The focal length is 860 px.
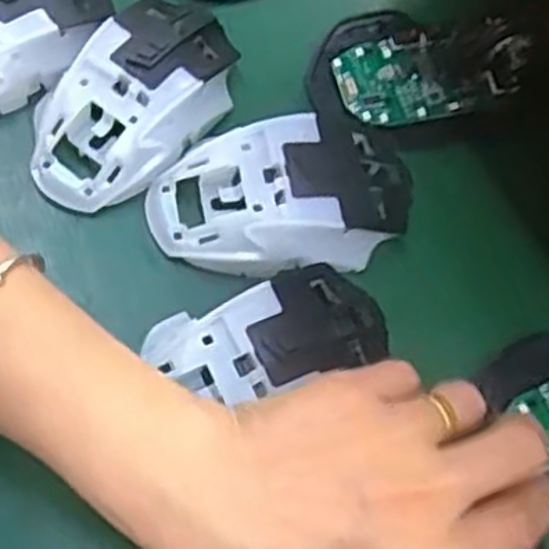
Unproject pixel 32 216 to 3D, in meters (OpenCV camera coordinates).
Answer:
(-0.108, -0.025, 0.377)

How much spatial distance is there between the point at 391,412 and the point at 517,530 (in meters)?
0.06

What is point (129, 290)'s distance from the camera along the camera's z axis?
0.38m

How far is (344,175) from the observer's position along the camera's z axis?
1.244 feet

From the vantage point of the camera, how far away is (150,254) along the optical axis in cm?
38.0

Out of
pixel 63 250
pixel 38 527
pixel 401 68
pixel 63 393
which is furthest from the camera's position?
pixel 401 68

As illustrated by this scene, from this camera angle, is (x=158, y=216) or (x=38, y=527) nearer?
(x=38, y=527)

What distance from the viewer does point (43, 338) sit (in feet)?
0.91

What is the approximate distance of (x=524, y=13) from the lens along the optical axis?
18.36 inches

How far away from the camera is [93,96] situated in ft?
1.20

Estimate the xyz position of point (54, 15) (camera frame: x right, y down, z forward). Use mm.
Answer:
(-100, -119, 377)

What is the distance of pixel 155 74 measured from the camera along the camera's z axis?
37.1 centimetres

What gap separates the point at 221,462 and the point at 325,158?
15.2 centimetres

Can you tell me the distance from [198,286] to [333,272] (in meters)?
0.06

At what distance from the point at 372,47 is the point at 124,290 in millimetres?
172

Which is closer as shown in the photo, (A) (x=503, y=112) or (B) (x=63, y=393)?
(B) (x=63, y=393)

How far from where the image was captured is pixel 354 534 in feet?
0.92

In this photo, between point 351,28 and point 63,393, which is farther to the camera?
point 351,28

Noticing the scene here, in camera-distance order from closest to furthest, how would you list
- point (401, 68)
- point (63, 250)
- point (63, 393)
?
1. point (63, 393)
2. point (63, 250)
3. point (401, 68)

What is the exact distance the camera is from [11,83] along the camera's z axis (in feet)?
1.22

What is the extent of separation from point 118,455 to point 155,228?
0.13 meters

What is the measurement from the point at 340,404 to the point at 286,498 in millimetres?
38

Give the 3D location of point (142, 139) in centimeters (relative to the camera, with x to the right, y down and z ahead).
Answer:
(-5.7, -5.9, 36.8)
